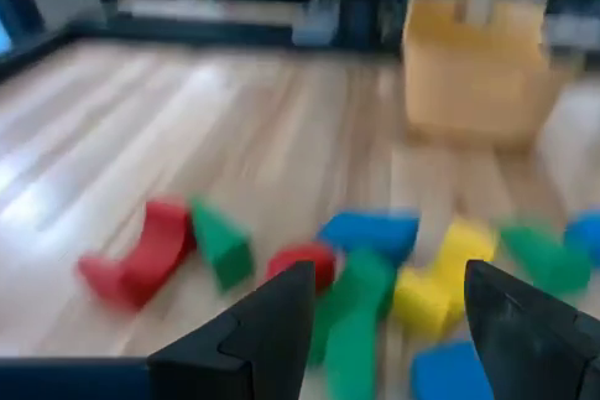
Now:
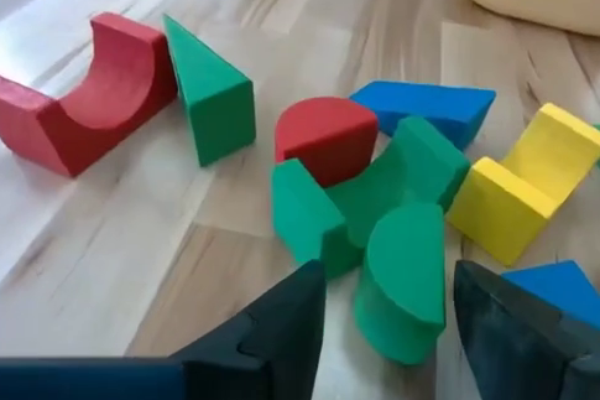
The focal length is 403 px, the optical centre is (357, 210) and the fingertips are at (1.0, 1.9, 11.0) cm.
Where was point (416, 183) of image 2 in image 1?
[360, 297]
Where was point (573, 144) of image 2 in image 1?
[473, 252]
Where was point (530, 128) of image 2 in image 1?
[444, 242]
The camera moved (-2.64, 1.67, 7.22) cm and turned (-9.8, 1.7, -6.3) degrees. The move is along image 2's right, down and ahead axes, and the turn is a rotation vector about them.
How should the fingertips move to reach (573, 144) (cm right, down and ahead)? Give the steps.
In image 1: (473, 252)
Lens distortion: small
Corrected for the turn = (473, 252) rotated by (9.8, -1.7, 6.3) degrees = (458, 195)
Shift in x = 458 - 573 = -115 px
Pixels from centre = 458 - 357 = 101 px
Depth = (focal length * move right - pixels from centre * move ahead) / shift = (403 * (-2.64) - 101 * 7.22) / (-115) = (-1063.92 - 729.22) / (-115) = -1793.14 / (-115) = 15.6 cm
Right of the camera = (x - centre x) * depth / focal length = (573 - 357) * 15.6 / 403 = 8.4 cm
Down from the camera = (y - centre y) * depth / focal length = (144 - 210) * 15.6 / 403 = -2.6 cm
From the fingertips = (right, down, depth) - fingertips = (8.4, -2.6, 15.6) - (1.0, 1.9, 11.0) = (7.4, -4.5, 4.6) cm
Between the fingers? no
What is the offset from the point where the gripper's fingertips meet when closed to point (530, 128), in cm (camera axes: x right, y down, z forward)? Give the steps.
In image 1: (444, 242)
Lens distortion: small
Corrected for the turn = (444, 242) rotated by (9.8, -1.7, 6.3) degrees = (431, 182)
Shift in x = 431 - 530 = -99 px
Pixels from centre = 431 - 357 = 74 px
Depth = (focal length * move right - pixels from centre * move ahead) / shift = (403 * (-2.64) - 74 * 7.22) / (-99) = (-1063.92 - 534.28) / (-99) = -1598.2 / (-99) = 16.1 cm
Right of the camera = (x - centre x) * depth / focal length = (530 - 357) * 16.1 / 403 = 6.9 cm
Down from the camera = (y - centre y) * depth / focal length = (128 - 210) * 16.1 / 403 = -3.3 cm
From the fingertips = (right, down, depth) - fingertips = (6.9, -3.3, 16.1) - (1.0, 1.9, 11.0) = (5.9, -5.2, 5.1) cm
Between the fingers? no
